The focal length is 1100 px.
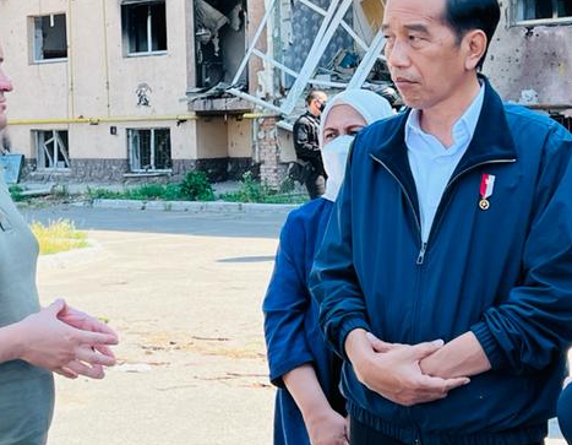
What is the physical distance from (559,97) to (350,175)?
16112 millimetres

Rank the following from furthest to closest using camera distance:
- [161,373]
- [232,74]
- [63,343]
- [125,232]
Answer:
[232,74], [125,232], [161,373], [63,343]

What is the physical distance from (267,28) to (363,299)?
19055 millimetres

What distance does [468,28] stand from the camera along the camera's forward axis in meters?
3.01

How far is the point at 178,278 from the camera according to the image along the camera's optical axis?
1174 cm

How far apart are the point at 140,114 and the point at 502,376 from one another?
22379 mm

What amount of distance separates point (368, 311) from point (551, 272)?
1.63ft

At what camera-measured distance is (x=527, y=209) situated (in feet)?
9.31

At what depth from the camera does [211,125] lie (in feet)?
78.5

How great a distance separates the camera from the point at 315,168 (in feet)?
29.0

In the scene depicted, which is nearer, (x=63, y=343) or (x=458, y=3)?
(x=63, y=343)

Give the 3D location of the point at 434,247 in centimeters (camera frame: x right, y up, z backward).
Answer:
(39, -6, -286)

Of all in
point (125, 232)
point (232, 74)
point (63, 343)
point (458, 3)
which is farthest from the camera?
point (232, 74)

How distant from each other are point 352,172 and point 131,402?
13.9 feet

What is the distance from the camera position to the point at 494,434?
2.77 meters

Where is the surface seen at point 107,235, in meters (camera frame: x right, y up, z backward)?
(-2.69, -0.20, -16.51)

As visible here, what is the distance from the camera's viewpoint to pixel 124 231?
56.6 ft

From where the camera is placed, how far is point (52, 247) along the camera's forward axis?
44.4 ft

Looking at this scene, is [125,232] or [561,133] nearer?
[561,133]

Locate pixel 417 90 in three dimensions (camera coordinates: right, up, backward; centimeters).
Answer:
(36, 37, -301)

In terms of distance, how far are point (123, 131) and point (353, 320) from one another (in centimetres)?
2276

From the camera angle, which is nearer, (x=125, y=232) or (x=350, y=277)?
(x=350, y=277)

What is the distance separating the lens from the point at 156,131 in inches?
978
